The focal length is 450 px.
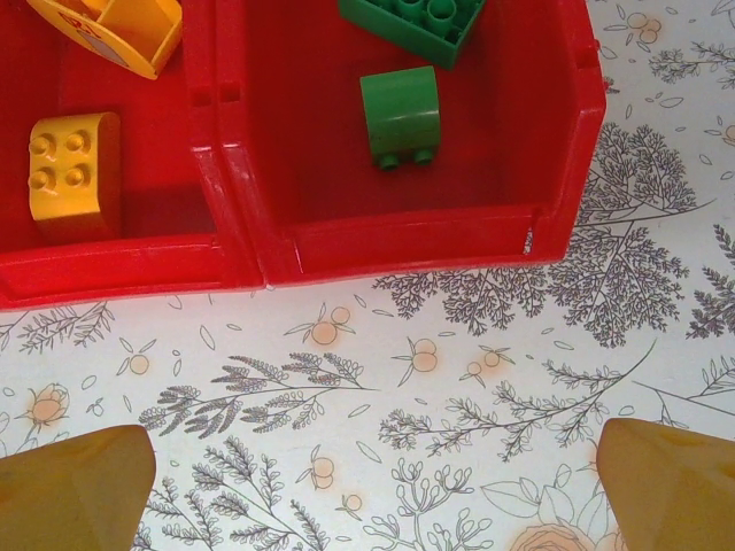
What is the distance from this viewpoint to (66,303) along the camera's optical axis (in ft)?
0.62

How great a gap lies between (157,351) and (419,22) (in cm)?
19.9

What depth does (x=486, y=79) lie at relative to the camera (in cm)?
21.6

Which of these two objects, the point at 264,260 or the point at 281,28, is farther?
the point at 281,28

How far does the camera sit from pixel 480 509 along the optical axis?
196 mm

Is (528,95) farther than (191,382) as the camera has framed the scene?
No

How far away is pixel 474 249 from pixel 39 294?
17.8 cm

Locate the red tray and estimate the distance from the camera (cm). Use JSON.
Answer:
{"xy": [391, 247], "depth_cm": 17.3}

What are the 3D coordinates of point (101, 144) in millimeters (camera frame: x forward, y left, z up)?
(206, 125, 61)

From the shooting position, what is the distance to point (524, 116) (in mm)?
181

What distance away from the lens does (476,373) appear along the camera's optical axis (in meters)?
0.20

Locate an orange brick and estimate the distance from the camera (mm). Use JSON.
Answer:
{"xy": [71, 167], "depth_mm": 201}

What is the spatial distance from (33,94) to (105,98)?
0.096 feet

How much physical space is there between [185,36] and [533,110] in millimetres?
126

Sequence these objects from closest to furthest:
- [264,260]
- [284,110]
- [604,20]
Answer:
[264,260], [284,110], [604,20]

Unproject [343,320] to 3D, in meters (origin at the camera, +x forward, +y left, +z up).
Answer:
(0.209, 0.013, -0.021)

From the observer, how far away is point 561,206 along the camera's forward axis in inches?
6.28

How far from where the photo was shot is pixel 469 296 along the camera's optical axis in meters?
0.21

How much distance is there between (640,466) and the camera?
8.1cm
